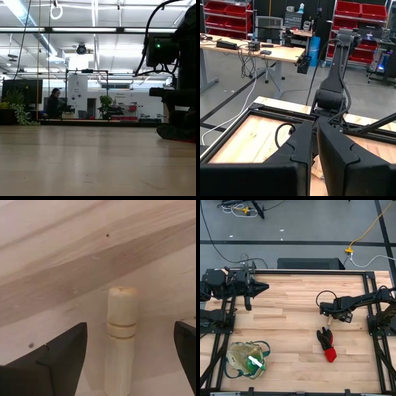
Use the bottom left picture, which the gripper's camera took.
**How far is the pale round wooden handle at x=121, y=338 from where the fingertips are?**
0.011 m.

